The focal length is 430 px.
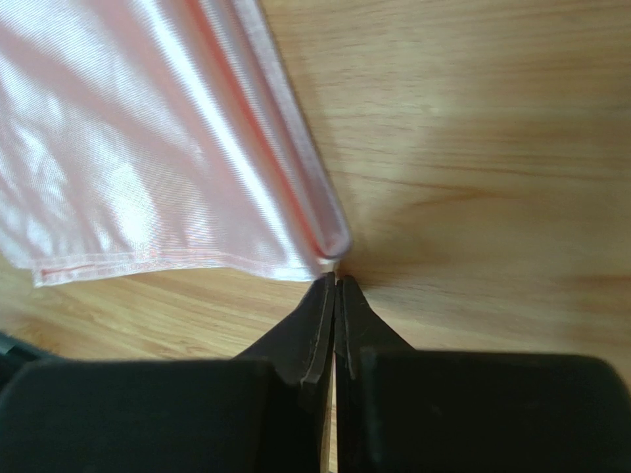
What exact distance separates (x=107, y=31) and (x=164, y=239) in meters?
0.086

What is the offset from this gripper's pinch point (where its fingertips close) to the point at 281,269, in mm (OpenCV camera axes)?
(-19, -4, 14)

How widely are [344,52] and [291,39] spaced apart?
16 millimetres

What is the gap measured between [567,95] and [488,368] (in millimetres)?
79

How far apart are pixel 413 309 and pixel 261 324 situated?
0.079 metres

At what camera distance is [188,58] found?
13.0 cm

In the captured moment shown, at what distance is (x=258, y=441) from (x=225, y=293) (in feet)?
0.537

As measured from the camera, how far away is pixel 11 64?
178mm

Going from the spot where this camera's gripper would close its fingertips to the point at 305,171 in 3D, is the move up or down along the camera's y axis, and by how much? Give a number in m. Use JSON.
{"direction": "up", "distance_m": 0.037}

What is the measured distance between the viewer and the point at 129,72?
14.7 cm

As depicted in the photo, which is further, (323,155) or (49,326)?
(49,326)

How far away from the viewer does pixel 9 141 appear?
213 millimetres

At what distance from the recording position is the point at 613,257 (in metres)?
0.100

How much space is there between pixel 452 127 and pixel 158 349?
9.16 inches

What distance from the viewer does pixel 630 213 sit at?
0.093m

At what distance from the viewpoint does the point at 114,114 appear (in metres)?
0.164

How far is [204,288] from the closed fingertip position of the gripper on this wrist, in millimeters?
79

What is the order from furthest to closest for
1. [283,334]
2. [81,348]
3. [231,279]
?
[81,348] → [231,279] → [283,334]

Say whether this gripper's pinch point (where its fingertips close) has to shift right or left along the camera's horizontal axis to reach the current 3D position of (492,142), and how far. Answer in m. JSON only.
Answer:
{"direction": "right", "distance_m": 0.037}

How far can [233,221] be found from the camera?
163 mm

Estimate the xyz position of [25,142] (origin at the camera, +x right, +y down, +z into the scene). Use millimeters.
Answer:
(-137, -45, 206)

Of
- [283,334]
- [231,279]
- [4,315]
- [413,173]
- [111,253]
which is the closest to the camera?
[283,334]

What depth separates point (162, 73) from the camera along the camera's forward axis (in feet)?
0.455

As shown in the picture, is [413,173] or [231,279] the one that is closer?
[413,173]

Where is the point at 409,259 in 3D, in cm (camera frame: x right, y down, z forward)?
(3.0, 0.7, 13.2)

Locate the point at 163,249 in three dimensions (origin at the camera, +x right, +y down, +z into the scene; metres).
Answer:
(-0.070, 0.006, 0.199)

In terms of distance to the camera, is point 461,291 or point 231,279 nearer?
point 461,291
